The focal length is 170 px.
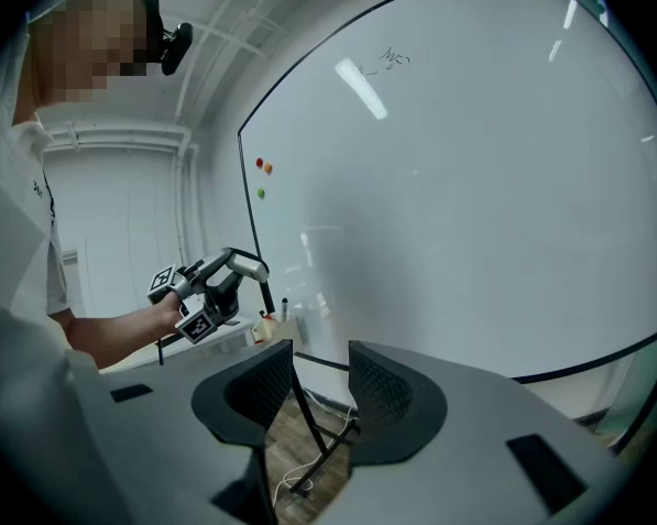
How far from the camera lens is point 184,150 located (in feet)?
4.413

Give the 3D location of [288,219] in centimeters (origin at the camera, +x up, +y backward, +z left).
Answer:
(11.4, -42.5, 10.5)

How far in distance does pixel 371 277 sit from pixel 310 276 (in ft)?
0.525

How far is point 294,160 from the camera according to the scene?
14.89 inches

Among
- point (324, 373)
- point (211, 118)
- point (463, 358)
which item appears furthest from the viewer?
point (211, 118)

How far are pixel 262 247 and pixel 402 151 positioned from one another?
46.9cm

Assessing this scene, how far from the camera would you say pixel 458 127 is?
0.174 m

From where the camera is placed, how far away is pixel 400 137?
0.761ft

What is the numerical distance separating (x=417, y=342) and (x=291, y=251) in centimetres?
36.5

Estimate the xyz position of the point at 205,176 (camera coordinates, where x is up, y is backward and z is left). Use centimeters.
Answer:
(114.0, -174.6, 165.1)

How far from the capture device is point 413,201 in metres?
0.247

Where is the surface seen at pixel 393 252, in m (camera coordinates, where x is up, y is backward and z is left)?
(0.017, -0.284, -0.115)

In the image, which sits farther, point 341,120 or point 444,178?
point 341,120

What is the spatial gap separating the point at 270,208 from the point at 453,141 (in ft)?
1.532

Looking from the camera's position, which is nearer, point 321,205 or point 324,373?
point 321,205

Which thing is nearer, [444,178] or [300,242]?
[444,178]

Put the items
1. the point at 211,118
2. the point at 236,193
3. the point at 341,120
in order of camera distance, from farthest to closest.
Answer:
the point at 211,118, the point at 236,193, the point at 341,120

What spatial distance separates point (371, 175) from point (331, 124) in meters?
0.159

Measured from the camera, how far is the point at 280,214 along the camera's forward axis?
1.453 ft

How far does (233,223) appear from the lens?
1485mm

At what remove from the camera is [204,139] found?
67.81 inches

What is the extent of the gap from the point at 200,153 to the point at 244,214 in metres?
1.561

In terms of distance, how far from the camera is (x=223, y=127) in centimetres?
147.4
